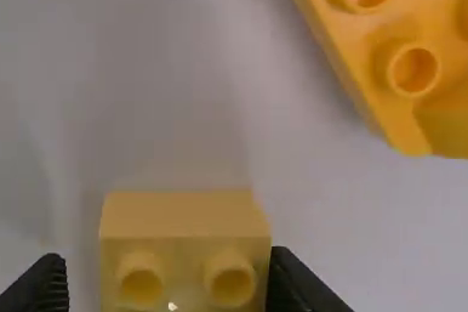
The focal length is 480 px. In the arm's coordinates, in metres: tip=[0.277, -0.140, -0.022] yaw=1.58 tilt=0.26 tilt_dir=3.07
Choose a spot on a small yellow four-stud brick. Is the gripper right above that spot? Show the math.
Small yellow four-stud brick: at (184, 284)
Where the gripper would land: (166, 277)
Error right in the image ≈ 0.003 m
Error up in the image ≈ 0.004 m
Image right, in the arm's axes = (cos(yaw), sin(yaw)) = (cos(1.58), sin(1.58)) = (-0.009, 1.000)
Image up, in the arm's axes = (-sin(yaw), cos(yaw)) = (-1.000, -0.009)
Move = error right × image right + error up × image up = 0.003 × (-0.009, 1.000) + 0.004 × (-1.000, -0.009) = (-0.004, 0.003) m
Goal = tip + move = (0.277, -0.140) + (-0.004, 0.003) = (0.273, -0.137) m
Length of the move = √((-0.004)² + 0.003²) = 0.005 m
Lined up (within 0.02 m)? 0.005 < 0.02, so yes
